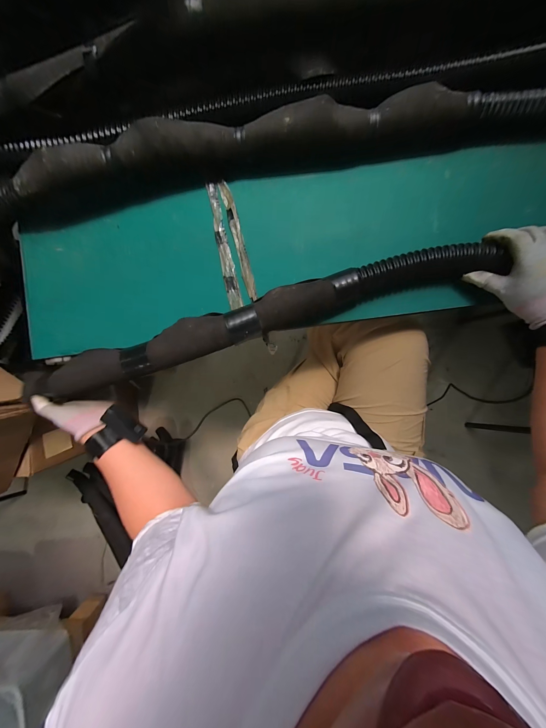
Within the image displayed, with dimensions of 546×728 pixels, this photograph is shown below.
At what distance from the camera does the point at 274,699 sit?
126 millimetres

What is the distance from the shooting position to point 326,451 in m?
0.29

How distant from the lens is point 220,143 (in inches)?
15.59

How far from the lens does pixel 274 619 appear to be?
0.15 meters

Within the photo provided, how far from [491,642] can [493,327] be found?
117.2 centimetres

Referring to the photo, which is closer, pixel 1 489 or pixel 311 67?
pixel 311 67

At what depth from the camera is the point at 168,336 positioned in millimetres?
368

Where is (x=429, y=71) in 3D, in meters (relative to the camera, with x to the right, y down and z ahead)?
(0.230, -0.429, 0.368)

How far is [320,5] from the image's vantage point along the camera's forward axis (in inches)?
12.74

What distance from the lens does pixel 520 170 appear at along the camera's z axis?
0.40 meters

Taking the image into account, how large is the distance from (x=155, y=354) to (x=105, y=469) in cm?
22.8

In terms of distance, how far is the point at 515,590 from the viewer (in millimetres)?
178

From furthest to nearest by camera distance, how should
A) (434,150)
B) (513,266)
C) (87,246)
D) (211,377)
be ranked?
1. (211,377)
2. (87,246)
3. (434,150)
4. (513,266)

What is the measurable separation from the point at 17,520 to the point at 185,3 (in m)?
2.04

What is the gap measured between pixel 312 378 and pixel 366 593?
463 mm

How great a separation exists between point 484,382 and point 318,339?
3.116ft

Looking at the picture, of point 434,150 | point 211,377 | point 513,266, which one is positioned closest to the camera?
point 513,266

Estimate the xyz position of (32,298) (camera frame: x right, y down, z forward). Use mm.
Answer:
(-458, -125, 477)

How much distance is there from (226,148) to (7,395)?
0.86 meters

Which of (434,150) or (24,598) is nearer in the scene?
(434,150)

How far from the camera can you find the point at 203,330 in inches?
14.45

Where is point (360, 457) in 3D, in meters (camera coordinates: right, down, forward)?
(0.099, 0.106, 0.285)

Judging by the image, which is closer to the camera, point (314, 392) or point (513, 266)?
point (513, 266)
